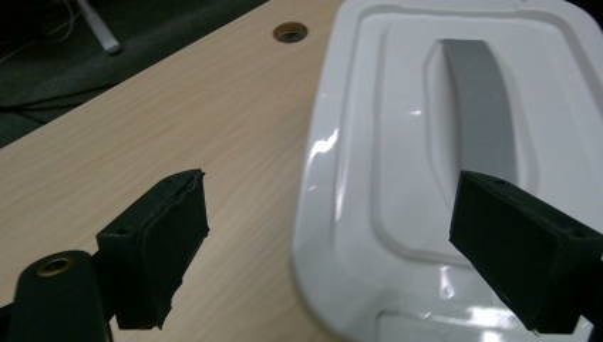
> The bench at <177, 128> or the grey handle at <479, 113>: which one is nearer the camera?
the grey handle
> The point at <434, 141> or the point at <39, 126>: which one is nearer the camera?
the point at <434, 141>
> The point at <531, 291> or the point at <211, 327>: which one is nearer the camera?
the point at <531, 291>
